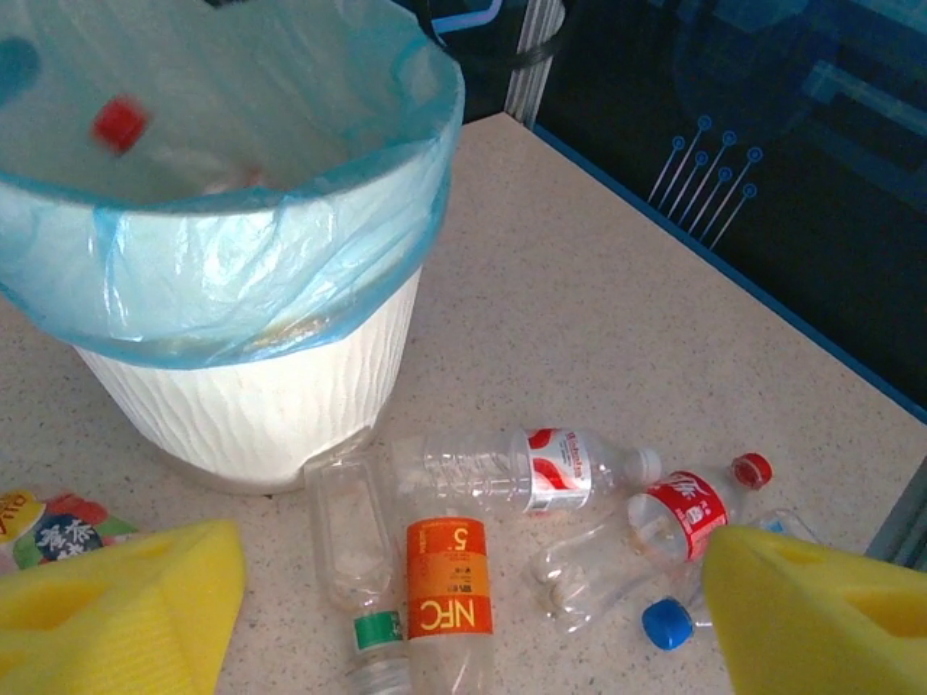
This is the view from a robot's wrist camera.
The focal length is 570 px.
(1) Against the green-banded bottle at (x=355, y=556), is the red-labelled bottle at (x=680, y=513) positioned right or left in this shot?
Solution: right
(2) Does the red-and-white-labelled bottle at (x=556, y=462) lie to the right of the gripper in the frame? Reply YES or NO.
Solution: YES
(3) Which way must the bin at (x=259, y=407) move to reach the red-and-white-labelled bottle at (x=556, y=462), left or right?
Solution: right
